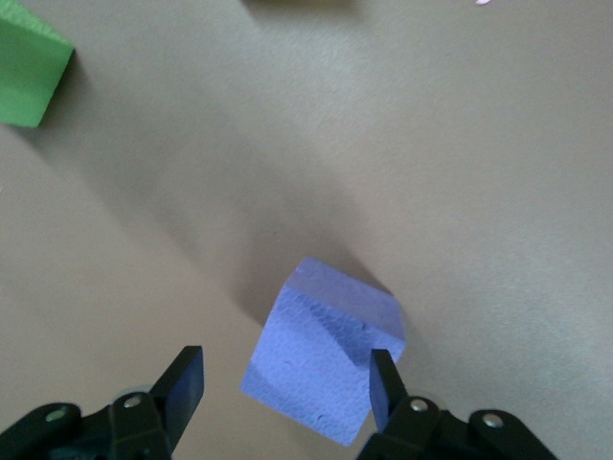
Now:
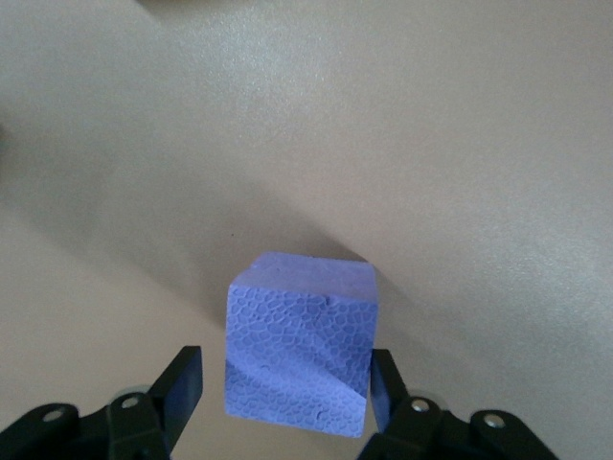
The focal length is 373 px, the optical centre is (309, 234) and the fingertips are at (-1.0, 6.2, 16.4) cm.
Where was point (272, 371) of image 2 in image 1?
[293, 368]
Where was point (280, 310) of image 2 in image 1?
[320, 321]
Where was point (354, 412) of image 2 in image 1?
[351, 425]
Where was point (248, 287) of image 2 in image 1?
[299, 293]
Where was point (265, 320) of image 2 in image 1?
[304, 326]
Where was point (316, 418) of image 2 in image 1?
[317, 419]
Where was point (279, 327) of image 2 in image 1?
[314, 335]
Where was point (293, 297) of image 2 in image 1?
[335, 314]
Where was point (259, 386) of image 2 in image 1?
[277, 377]
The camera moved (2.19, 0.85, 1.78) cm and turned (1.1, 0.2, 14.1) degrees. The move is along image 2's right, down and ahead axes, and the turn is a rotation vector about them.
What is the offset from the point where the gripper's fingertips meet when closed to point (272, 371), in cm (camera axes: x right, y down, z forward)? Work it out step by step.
Match in image 1: (293, 368)
Lens distortion: small
Corrected for the turn = (293, 368) rotated by (-1.1, -0.2, -14.1) degrees = (326, 376)
Parallax in x = 326 - 272 = 54 px
Pixels from centre = 326 - 309 = 17 px
Depth = (focal length * move right - pixels from centre * move ahead) / parallax = (373 * 2.19 - 17 * 1.78) / 54 = (816.87 - 30.26) / 54 = 786.61 / 54 = 14.6 cm
Right of the camera = (x - centre x) * depth / focal length = (272 - 309) * 14.6 / 373 = -1.4 cm
Down from the camera = (y - centre y) * depth / focal length = (371 - 234) * 14.6 / 373 = 5.4 cm
From the fingertips = (right, down, depth) - fingertips = (-1.4, 5.4, 14.6) - (-1.0, 6.2, 16.4) = (-0.4, -0.8, -1.8) cm
Between the fingers? yes
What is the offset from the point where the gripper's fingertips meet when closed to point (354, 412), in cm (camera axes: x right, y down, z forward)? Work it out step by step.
Match in image 1: (351, 425)
Lens distortion: small
Corrected for the turn = (351, 425) rotated by (-1.1, -0.2, -14.1) degrees = (397, 418)
Parallax in x = 397 - 354 = 43 px
Pixels from centre = 397 - 309 = 88 px
Depth = (focal length * move right - pixels from centre * move ahead) / parallax = (373 * 2.19 - 88 * 1.78) / 43 = (816.87 - 156.64) / 43 = 660.23 / 43 = 15.4 cm
Right of the camera = (x - centre x) * depth / focal length = (354 - 309) * 15.4 / 373 = 1.9 cm
Down from the camera = (y - centre y) * depth / focal length = (412 - 234) * 15.4 / 373 = 7.3 cm
From the fingertips = (right, down, depth) - fingertips = (1.9, 7.3, 15.4) - (-1.0, 6.2, 16.4) = (2.9, 1.1, -1.0) cm
Between the fingers? maybe
